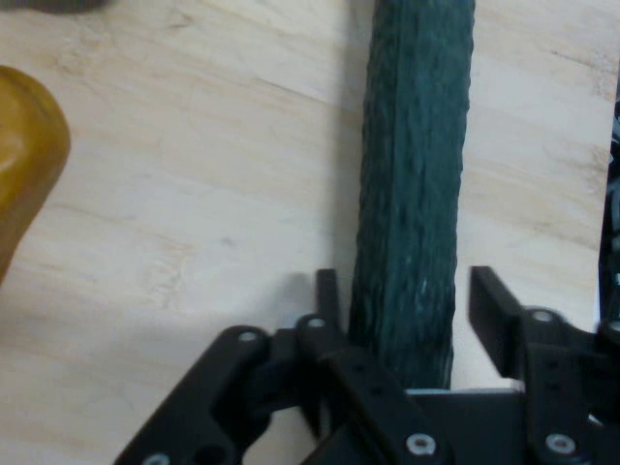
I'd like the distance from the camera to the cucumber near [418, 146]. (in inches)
7.2 in.

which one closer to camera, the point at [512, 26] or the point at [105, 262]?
The point at [105, 262].

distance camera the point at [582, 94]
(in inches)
10.3 in.

